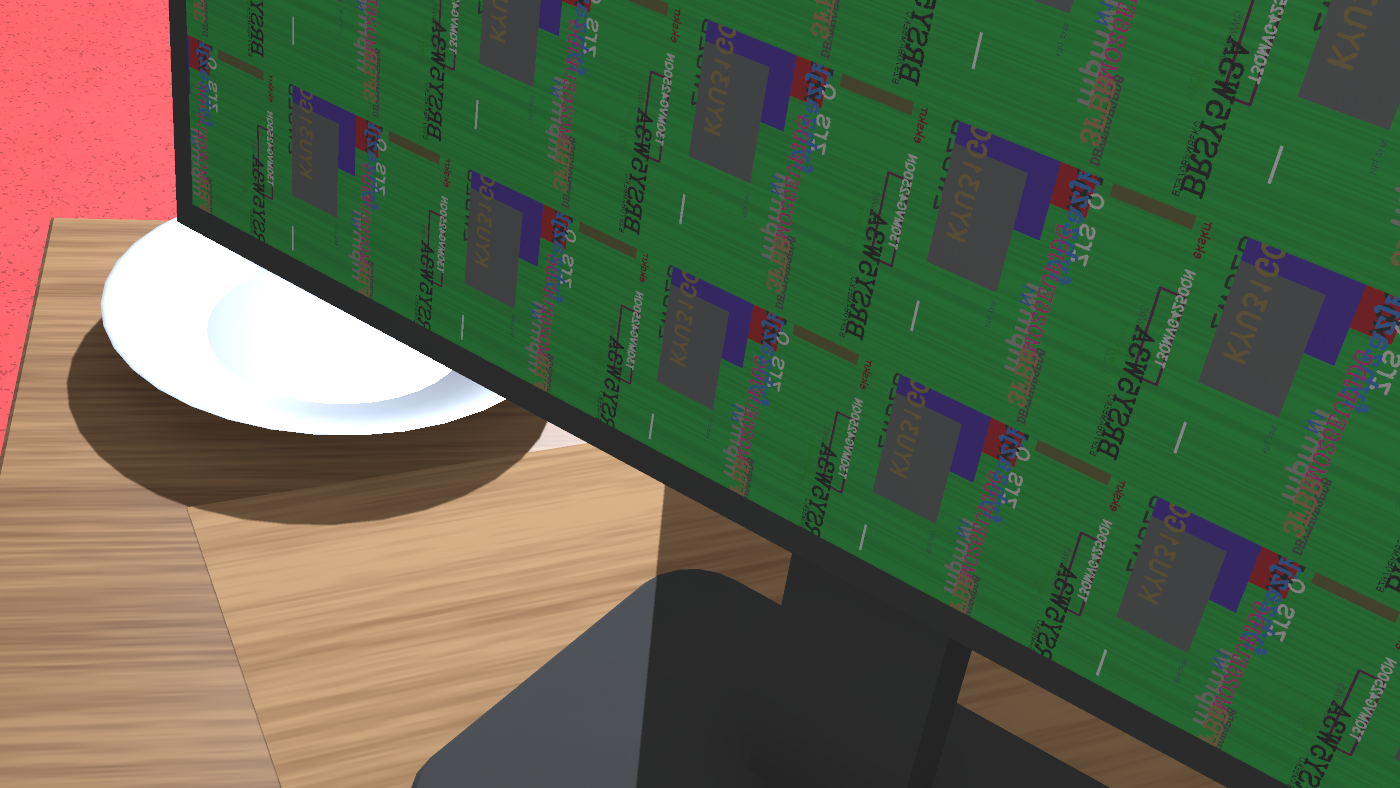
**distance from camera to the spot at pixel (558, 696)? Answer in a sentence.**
From where the picture was taken, the spot at pixel (558, 696) is about 619 mm away.

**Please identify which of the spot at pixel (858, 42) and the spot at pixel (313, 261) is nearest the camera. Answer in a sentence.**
Of the spot at pixel (858, 42) and the spot at pixel (313, 261), nearest the camera position is the spot at pixel (858, 42).

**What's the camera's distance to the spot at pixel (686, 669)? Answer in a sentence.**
The distance from the camera to the spot at pixel (686, 669) is 638 mm.

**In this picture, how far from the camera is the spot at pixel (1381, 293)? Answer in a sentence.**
From the viewpoint of this photo, the spot at pixel (1381, 293) is 398 mm away.

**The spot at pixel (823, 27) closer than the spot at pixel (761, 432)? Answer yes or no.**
Yes

